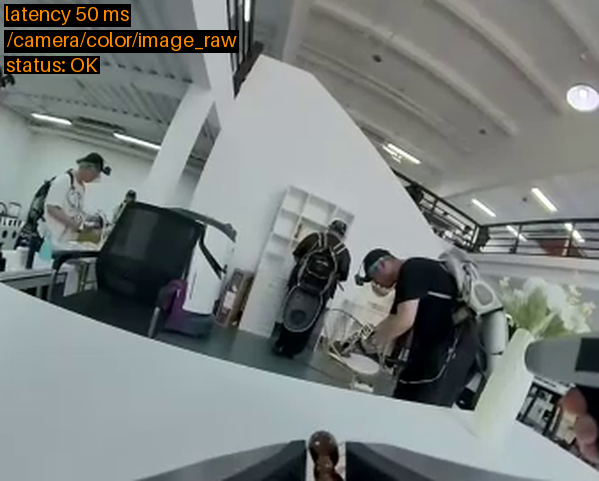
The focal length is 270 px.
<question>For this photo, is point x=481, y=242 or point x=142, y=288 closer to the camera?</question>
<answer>point x=142, y=288</answer>
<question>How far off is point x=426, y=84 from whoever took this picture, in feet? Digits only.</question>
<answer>20.4</answer>
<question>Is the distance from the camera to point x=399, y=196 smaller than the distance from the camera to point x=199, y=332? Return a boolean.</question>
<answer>False</answer>
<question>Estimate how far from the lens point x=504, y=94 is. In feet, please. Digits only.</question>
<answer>17.5</answer>
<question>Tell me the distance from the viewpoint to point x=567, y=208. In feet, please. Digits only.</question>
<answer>20.0</answer>
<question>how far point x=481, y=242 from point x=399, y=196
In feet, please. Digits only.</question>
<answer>13.6</answer>
